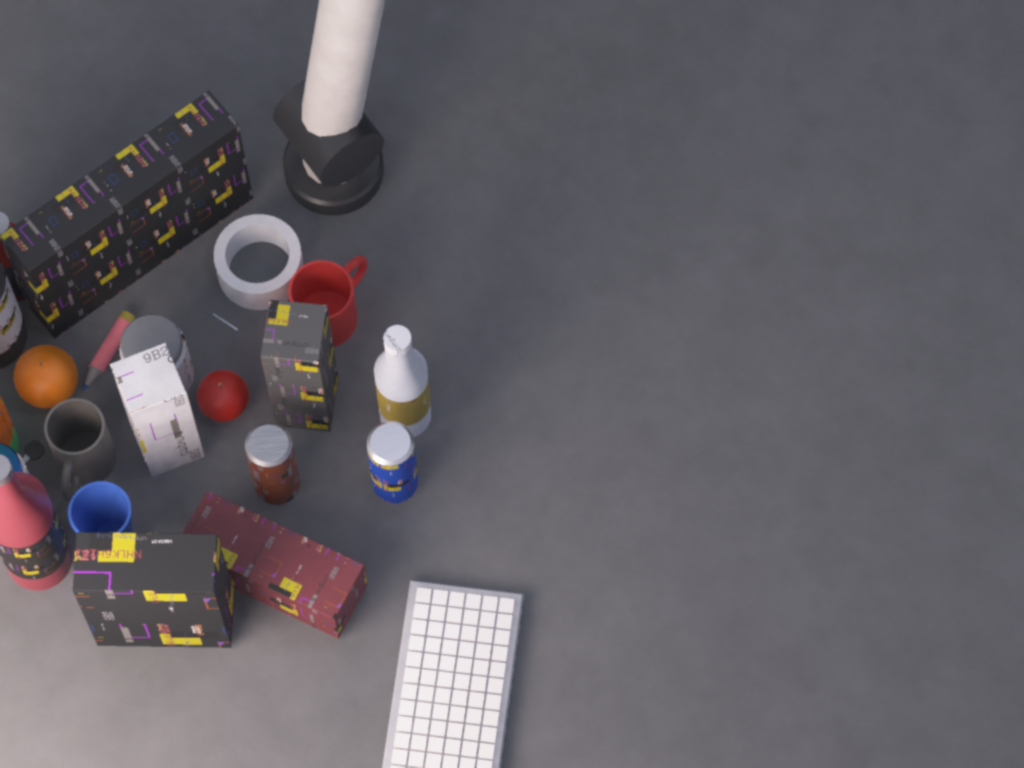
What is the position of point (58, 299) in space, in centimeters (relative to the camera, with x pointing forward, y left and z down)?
(348.9, 52.4, -9.8)

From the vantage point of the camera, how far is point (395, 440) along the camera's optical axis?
3370mm

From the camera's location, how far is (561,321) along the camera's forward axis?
11.709 feet

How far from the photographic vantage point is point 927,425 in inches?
138.44

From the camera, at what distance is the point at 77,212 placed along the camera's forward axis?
3.410 metres

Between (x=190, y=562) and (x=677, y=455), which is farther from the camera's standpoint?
(x=677, y=455)

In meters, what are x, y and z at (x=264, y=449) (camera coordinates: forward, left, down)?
(3.367, 0.276, 0.073)

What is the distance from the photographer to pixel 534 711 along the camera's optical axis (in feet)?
11.124

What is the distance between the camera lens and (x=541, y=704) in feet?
11.134

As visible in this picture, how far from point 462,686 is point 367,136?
0.646m

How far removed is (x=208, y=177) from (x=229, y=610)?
1.666ft

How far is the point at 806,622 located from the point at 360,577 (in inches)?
20.04

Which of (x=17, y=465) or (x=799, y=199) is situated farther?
(x=799, y=199)

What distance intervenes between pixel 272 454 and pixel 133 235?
1.075 feet

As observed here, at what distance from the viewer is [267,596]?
134.02 inches

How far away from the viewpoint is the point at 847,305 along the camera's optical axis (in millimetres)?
3574
